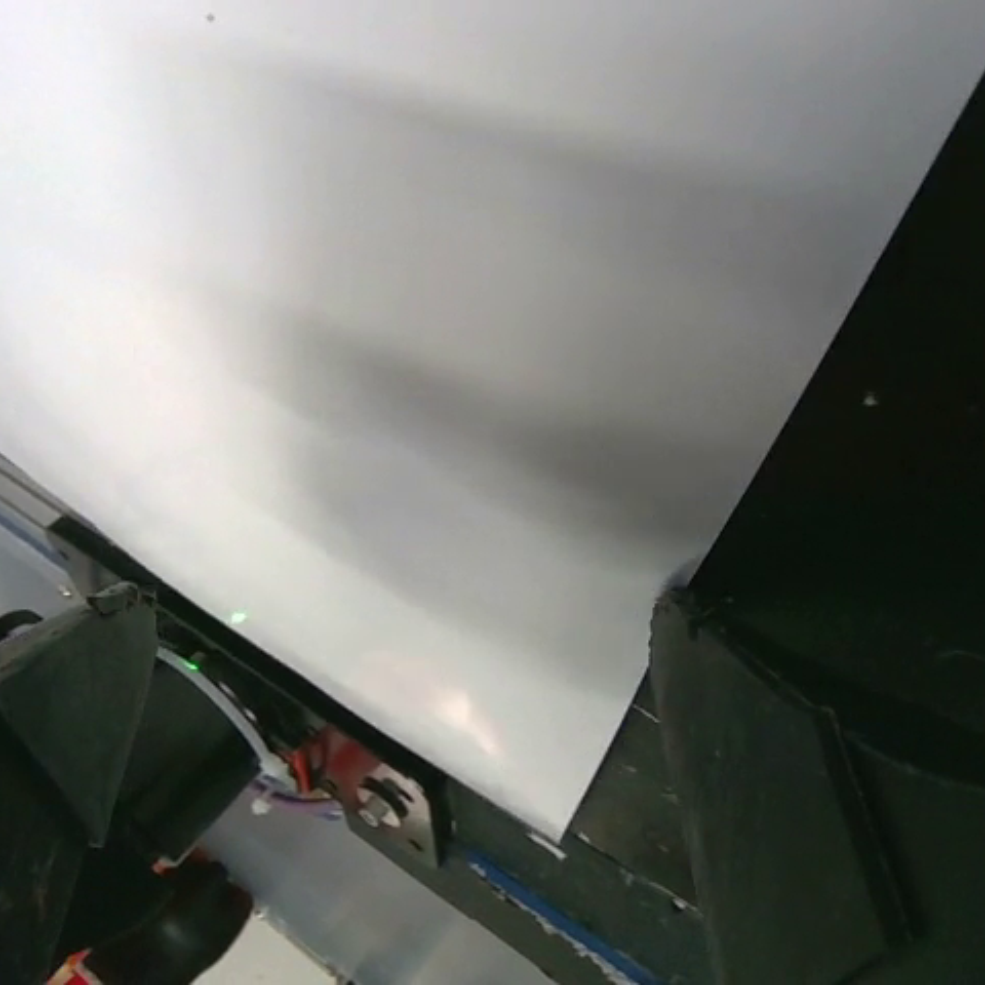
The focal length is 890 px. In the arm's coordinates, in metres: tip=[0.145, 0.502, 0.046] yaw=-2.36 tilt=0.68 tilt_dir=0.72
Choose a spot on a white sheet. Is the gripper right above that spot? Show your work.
White sheet: pixel (372, 278)
Spot straight below the gripper: (495, 508)
Gap right in the image ~ -0.026 m
Gap up in the image ~ 0.040 m
Image right, in the arm's axes = (cos(yaw), sin(yaw)) = (cos(-2.36), sin(-2.36)) = (-0.710, -0.704)
Image up, in the arm's axes = (-sin(yaw), cos(yaw)) = (0.704, -0.710)
Move = gap right * image right + gap up * image up = -0.026 * (-0.710, -0.704) + 0.040 * (0.704, -0.710) = (0.047, -0.010) m
Goal = tip + move = (0.145, 0.502) + (0.047, -0.010) = (0.192, 0.492) m
Distance to move = sqrt(0.047**2 + (-0.010)**2) = 0.048 m
Lined up (within 0.02 m)? 0.048 >= 0.02, so no
